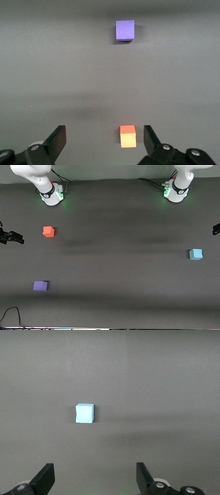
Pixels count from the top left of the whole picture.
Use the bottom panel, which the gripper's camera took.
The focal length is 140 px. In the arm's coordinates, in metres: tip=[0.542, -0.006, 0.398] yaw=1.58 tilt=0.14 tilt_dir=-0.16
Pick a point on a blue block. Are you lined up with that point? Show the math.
Blue block: at (84, 413)
Where the gripper would land: (104, 411)
Gap right in the image ≈ -0.068 m
Gap up in the image ≈ 0.007 m
Image right, in the arm's axes = (cos(yaw), sin(yaw)) = (cos(1.58), sin(1.58)) = (-0.009, 1.000)
Image up, in the arm's axes = (-sin(yaw), cos(yaw)) = (-1.000, -0.009)
Move = gap right × image right + gap up × image up = -0.068 × (-0.009, 1.000) + 0.007 × (-1.000, -0.009) = (-0.006, -0.068) m
New position = tip + move = (0.542, -0.006) + (-0.006, -0.068) = (0.536, -0.074) m
Distance to move = √((-0.006)² + (-0.068)²) = 0.068 m
Lined up (within 0.02 m)? 0.068 ≥ 0.02, so no
